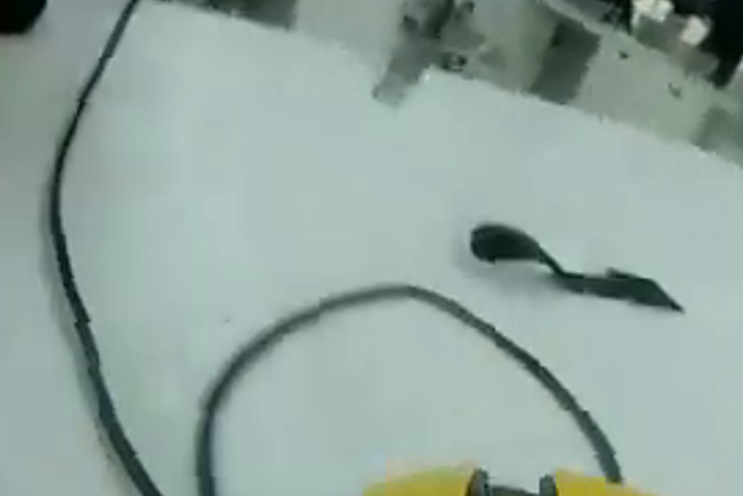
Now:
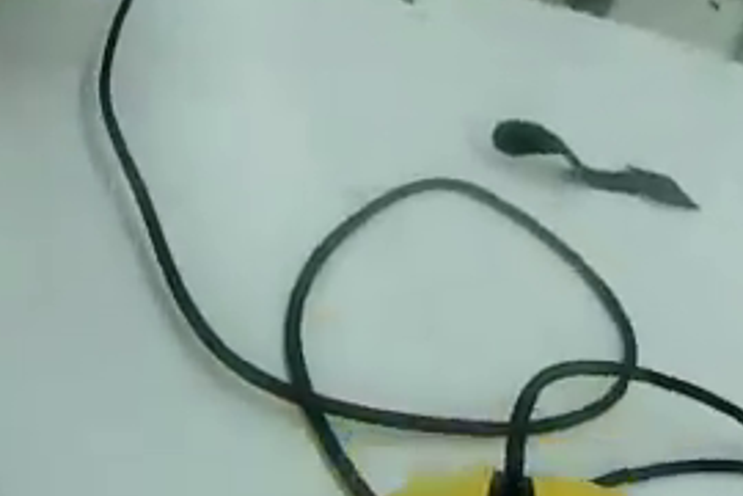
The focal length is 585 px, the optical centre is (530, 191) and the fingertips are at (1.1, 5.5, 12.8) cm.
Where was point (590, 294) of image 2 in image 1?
[559, 409]
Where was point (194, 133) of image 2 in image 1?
[140, 222]
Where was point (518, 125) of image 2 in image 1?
[497, 230]
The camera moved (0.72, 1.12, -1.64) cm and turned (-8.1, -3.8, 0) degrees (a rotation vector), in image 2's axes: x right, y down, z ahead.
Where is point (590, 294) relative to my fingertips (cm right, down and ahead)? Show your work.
Match in image 1: (559, 409)
Lens distortion: too large to triangulate
Depth ~ 23.1 cm
Right of the camera = (x - centre x) * depth / focal length = (590 - 530) * 23.1 / 585 = 2.4 cm
Down from the camera = (y - centre y) * depth / focal length = (294 - 191) * 23.1 / 585 = 4.1 cm
Offset = (right, down, depth) - fingertips = (2.4, 4.1, 23.1) - (1.1, 5.5, 12.8) = (1.3, -1.4, 10.3) cm
Between the fingers? no
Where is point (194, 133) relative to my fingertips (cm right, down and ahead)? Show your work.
Match in image 1: (140, 222)
Lens distortion: too large to triangulate
Depth ~ 20.6 cm
Right of the camera ~ -13.5 cm
Down from the camera ~ -2.3 cm
Offset = (right, down, depth) - fingertips = (-13.5, -2.3, 20.6) - (1.1, 5.5, 12.8) = (-14.6, -7.8, 7.8) cm
Between the fingers? no
